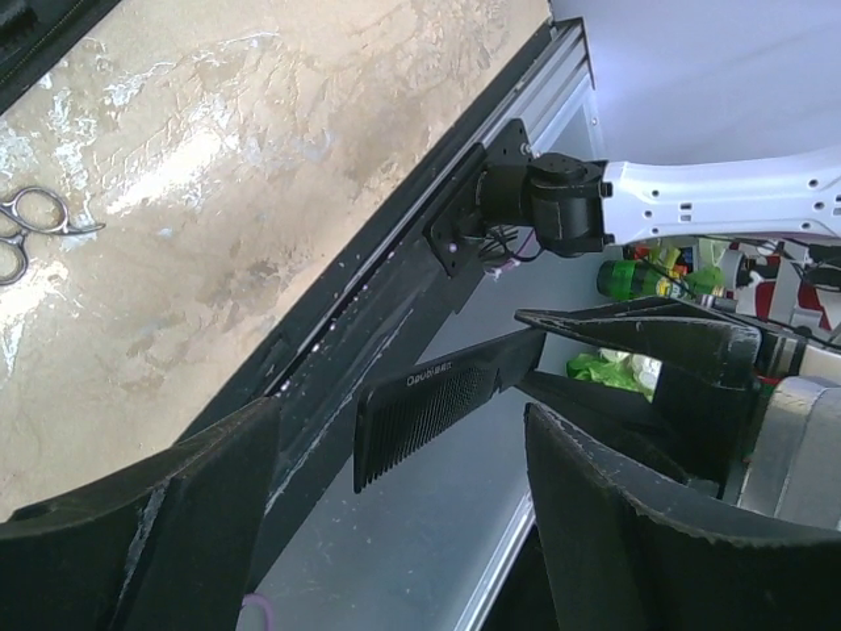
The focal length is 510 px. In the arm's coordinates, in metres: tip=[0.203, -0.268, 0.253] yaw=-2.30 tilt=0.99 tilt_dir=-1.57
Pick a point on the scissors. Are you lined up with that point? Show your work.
Scissors: at (59, 226)
Going straight down, the gripper lands at: (105, 291)
Offset right in the picture ~ -0.018 m
Offset up in the picture ~ 0.039 m
Picture right, in the arm's axes = (cos(yaw), sin(yaw)) = (cos(-2.30), sin(-2.30)) = (-0.666, -0.746)
Picture up, in the arm's axes = (-sin(yaw), cos(yaw)) = (0.746, -0.666)
Move = offset right * picture right + offset up * picture up = -0.018 * (-0.666, -0.746) + 0.039 * (0.746, -0.666) = (0.041, -0.013) m
New position = tip + move = (0.203, -0.268) + (0.041, -0.013) = (0.244, -0.281) m
Distance to move = sqrt(0.041**2 + (-0.013)**2) = 0.043 m
Lined up (within 0.02 m)? 0.043 >= 0.02, so no
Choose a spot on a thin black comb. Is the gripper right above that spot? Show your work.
Thin black comb: at (404, 410)
Going straight down, the gripper lands at: (105, 291)
Offset right in the picture ~ 0.023 m
Offset up in the picture ~ -0.017 m
Picture right, in the arm's axes = (cos(yaw), sin(yaw)) = (cos(-2.30), sin(-2.30)) = (-0.666, -0.746)
Picture up, in the arm's axes = (-sin(yaw), cos(yaw)) = (0.746, -0.666)
Move = offset right * picture right + offset up * picture up = 0.023 * (-0.666, -0.746) + (-0.017) * (0.746, -0.666) = (-0.028, -0.006) m
New position = tip + move = (0.203, -0.268) + (-0.028, -0.006) = (0.175, -0.274) m
Distance to move = sqrt((-0.028)**2 + (-0.006)**2) = 0.029 m
Lined up (within 0.02 m)? 0.029 >= 0.02, so no
